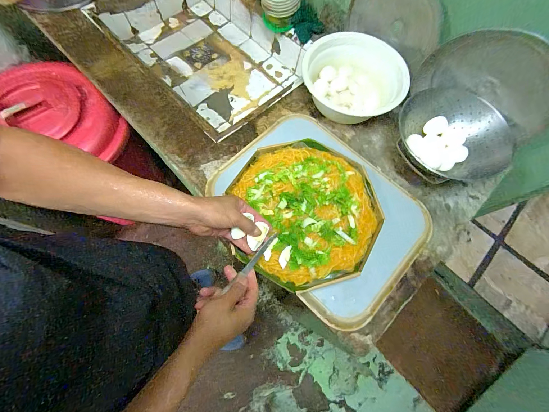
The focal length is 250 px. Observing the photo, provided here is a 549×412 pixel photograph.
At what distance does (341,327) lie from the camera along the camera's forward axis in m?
0.473

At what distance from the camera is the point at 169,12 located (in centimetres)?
87.5

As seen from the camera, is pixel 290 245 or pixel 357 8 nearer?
pixel 290 245

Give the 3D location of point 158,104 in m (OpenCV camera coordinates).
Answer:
(-0.305, -0.265, 0.647)

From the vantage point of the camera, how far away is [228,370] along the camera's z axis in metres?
1.104

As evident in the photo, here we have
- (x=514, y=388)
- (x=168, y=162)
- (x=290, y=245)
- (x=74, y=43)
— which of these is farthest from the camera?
(x=514, y=388)

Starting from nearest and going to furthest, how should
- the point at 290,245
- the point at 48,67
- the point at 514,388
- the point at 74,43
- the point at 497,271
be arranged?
1. the point at 290,245
2. the point at 74,43
3. the point at 48,67
4. the point at 514,388
5. the point at 497,271

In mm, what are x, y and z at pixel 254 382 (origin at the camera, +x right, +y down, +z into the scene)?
(-89, 784, 1097)

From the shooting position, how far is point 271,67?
845 mm

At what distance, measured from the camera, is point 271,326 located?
3.910 feet

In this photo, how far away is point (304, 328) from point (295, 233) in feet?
2.869

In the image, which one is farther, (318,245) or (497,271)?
(497,271)

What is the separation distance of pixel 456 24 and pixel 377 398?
4.710 ft

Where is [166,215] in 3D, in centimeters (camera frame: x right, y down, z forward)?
(-15.2, 1.3, 34.8)

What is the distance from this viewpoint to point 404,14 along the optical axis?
0.590 meters

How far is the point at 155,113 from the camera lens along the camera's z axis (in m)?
0.639

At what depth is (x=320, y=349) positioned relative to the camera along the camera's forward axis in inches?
45.51

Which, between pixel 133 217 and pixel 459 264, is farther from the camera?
pixel 459 264

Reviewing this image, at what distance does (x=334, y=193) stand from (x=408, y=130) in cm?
27.4

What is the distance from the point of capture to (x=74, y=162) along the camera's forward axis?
0.303 meters

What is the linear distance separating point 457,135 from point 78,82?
3.734 feet

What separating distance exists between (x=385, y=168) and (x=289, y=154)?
0.248 metres

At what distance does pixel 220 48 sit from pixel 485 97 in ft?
2.595
